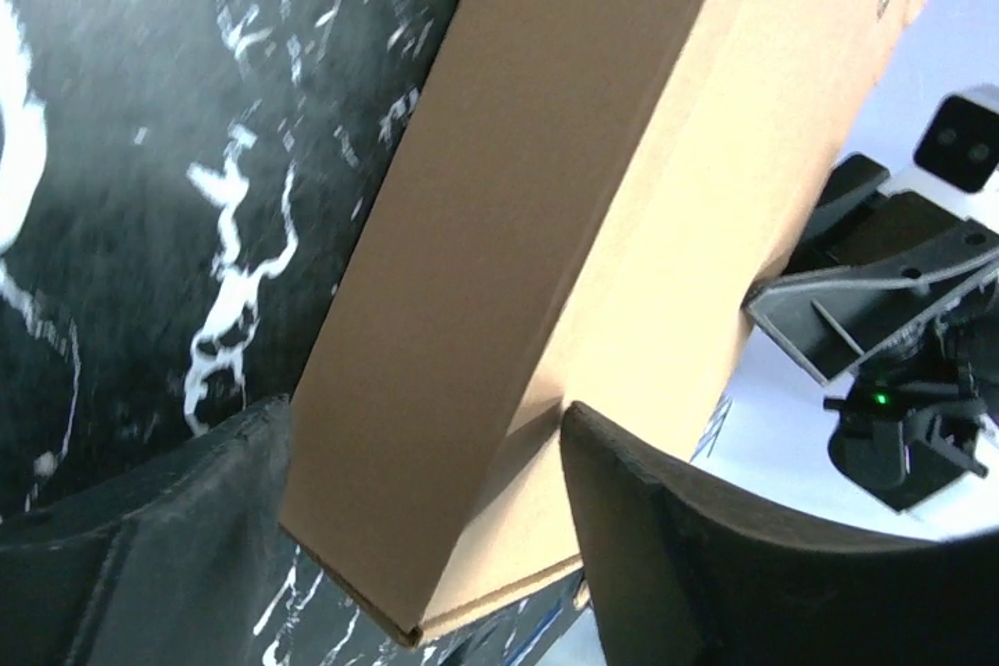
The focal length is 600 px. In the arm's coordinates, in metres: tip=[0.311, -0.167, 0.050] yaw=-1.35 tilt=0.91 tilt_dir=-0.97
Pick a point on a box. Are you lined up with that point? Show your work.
Box: at (629, 128)
Spot straight below the gripper: (423, 410)
Error right in the image: about 0.032 m
Error up in the image: about 0.067 m
Image right, in the arm's axes = (cos(yaw), sin(yaw)) = (cos(-1.35), sin(-1.35)) = (0.219, -0.976)
Image up, in the arm's axes = (-sin(yaw), cos(yaw)) = (0.976, 0.219)
Move = error right * image right + error up * image up = 0.032 * (0.219, -0.976) + 0.067 * (0.976, 0.219) = (0.072, -0.017) m
Goal = tip + move = (0.311, -0.167) + (0.072, -0.017) = (0.383, -0.184) m
Length of the move = sqrt(0.072^2 + (-0.017)^2) = 0.074 m
Lined up (within 0.02 m)? 0.074 >= 0.02, so no
